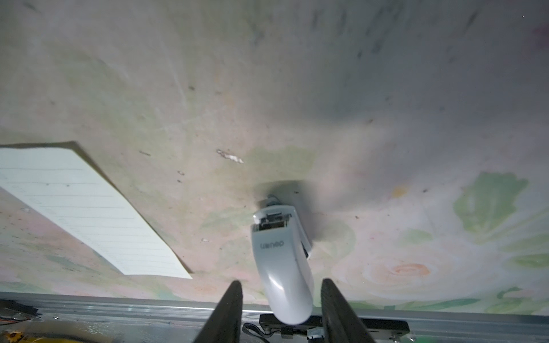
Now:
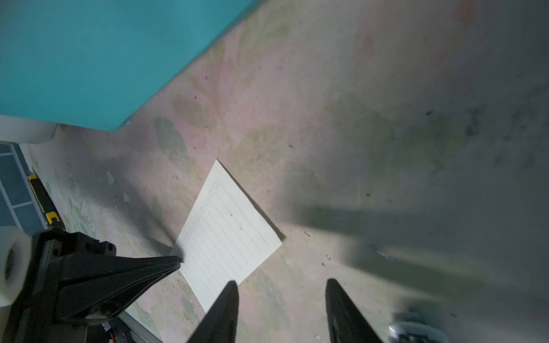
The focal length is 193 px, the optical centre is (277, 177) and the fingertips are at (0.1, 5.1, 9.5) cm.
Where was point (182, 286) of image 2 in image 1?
[35, 247]
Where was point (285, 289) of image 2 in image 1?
[154, 214]
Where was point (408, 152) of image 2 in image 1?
[218, 16]
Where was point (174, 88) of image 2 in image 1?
out of view
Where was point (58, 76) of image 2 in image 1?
out of view
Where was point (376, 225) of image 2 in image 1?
[215, 127]
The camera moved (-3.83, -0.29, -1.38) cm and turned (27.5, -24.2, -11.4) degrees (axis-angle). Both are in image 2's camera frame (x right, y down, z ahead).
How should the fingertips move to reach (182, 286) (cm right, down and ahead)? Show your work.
Same point in image 1: (35, 247)
Lens distortion: small
Corrected for the turn = (35, 247) rotated by (-27.5, 24.2, 11.4) degrees = (136, 288)
Disparity in x = 136 − 182 = -46 px
Pixels from centre = 136 − 277 = -141 px
Depth = (focal length × move right − pixels from centre × move ahead) ÷ disparity = (193 × (-3.83) − (-141) × (-1.38)) ÷ (-46) = (-739.19 − 194.58) ÷ (-46) = -933.77 ÷ (-46) = 20.3 cm
Right of the camera ≈ -10.0 cm
Down from the camera ≈ 10.7 cm
Offset = (right, down, depth) − fingertips = (-10.0, 10.7, 20.3) − (0.1, 5.1, 9.5) = (-10.1, 5.6, 10.8) cm
Between the fingers? no
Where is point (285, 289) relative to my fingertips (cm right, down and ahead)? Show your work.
Same point in image 1: (154, 214)
Lens distortion: small
Corrected for the turn = (154, 214) rotated by (-27.5, 24.2, 11.4) degrees = (223, 292)
Disparity in x = 223 − 285 = -62 px
Pixels from centre = 223 − 277 = -54 px
Depth = (focal length × move right − pixels from centre × move ahead) ÷ disparity = (193 × (-3.83) − (-54) × (-1.38)) ÷ (-62) = (-739.19 − 74.52) ÷ (-62) = -813.71 ÷ (-62) = 13.1 cm
Right of the camera ≈ 0.6 cm
Down from the camera ≈ 7.1 cm
Offset = (right, down, depth) − fingertips = (0.6, 7.1, 13.1) − (0.1, 5.1, 9.5) = (0.5, 2.0, 3.6) cm
Between the fingers? no
